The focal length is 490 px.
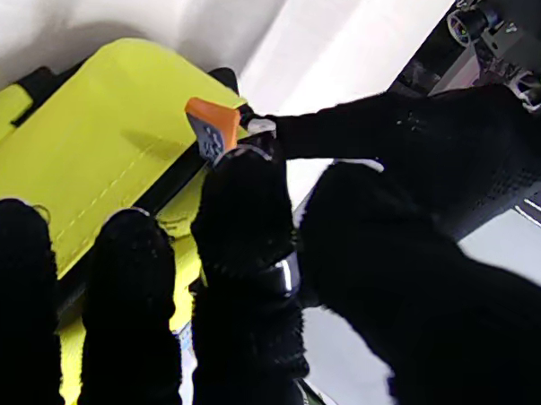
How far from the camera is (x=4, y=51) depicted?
14.2 cm

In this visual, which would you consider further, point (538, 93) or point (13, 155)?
point (538, 93)

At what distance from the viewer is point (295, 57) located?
37.0 centimetres

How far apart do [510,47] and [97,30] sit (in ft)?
0.62

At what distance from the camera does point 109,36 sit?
0.18 m

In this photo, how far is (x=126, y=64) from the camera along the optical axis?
0.17 m

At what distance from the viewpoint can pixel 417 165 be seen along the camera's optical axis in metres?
0.23

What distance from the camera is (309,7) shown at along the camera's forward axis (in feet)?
1.09

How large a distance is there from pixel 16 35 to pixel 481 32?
0.711 ft

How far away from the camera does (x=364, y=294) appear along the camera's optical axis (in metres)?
0.08

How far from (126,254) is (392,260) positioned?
4.8cm

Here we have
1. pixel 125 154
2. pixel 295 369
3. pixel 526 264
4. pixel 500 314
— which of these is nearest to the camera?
pixel 500 314

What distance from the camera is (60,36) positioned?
160 millimetres

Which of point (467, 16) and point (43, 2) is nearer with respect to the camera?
point (43, 2)

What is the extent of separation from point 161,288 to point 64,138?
0.258 ft

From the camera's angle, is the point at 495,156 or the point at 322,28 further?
the point at 322,28

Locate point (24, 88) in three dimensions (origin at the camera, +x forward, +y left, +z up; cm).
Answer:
(15.1, 8.1, 3.9)

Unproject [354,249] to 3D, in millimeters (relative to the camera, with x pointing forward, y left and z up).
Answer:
(81, -12, -7)

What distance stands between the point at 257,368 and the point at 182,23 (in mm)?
169

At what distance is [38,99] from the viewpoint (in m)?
0.15

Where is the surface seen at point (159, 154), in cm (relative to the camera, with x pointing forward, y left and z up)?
(16.4, 3.8, 1.6)

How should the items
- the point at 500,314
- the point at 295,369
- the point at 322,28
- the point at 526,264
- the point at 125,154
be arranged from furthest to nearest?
the point at 526,264, the point at 322,28, the point at 125,154, the point at 295,369, the point at 500,314
